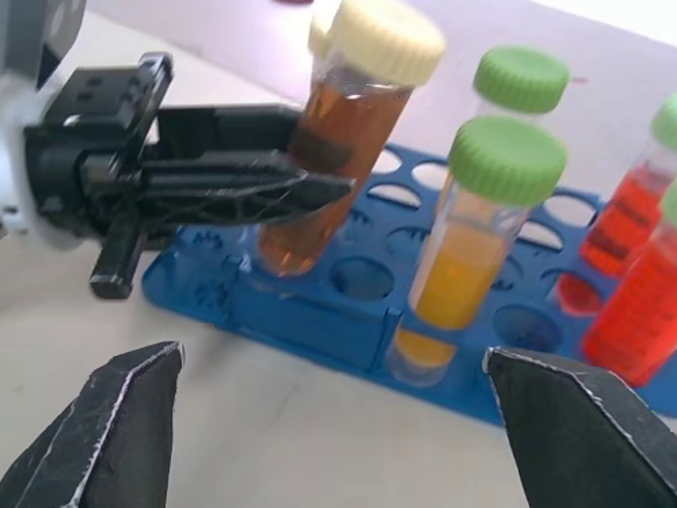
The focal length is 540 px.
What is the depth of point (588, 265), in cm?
24.7
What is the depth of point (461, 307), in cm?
20.4
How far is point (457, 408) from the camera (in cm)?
24.1
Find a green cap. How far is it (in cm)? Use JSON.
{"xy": [520, 78], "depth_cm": 19.6}
